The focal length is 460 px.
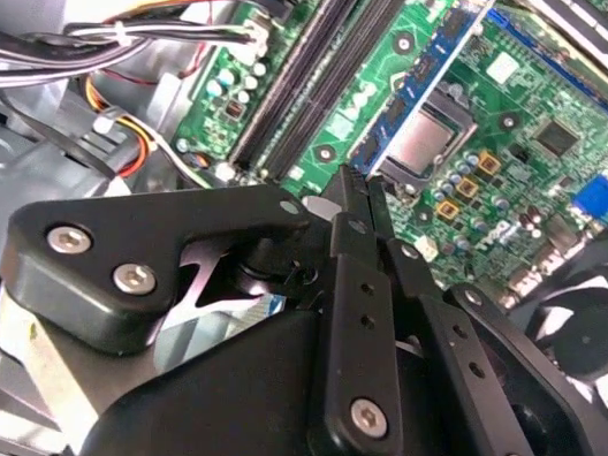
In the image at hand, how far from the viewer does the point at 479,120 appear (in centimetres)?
25.5

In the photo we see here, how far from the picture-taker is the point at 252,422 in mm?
65

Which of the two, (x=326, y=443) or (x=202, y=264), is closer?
(x=326, y=443)

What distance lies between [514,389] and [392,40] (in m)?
0.190

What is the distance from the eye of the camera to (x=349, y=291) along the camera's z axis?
91 millimetres

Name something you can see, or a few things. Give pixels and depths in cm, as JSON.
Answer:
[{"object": "fan", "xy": [599, 323], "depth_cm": 20.5}]

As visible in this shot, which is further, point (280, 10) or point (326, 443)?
point (280, 10)

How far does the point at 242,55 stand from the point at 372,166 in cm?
9.5

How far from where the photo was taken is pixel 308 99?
252 millimetres

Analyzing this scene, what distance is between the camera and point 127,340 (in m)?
0.073

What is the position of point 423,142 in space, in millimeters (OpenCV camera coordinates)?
(68, -49, 257)

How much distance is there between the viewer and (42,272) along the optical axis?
0.070m

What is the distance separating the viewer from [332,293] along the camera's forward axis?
90 mm

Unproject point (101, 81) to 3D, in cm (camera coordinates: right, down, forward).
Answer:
(-12.1, -8.8, 27.5)

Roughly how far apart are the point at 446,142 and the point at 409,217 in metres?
0.055

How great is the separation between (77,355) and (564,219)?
0.287 m

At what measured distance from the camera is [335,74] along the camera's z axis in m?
0.244

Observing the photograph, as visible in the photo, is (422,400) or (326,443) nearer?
(326,443)
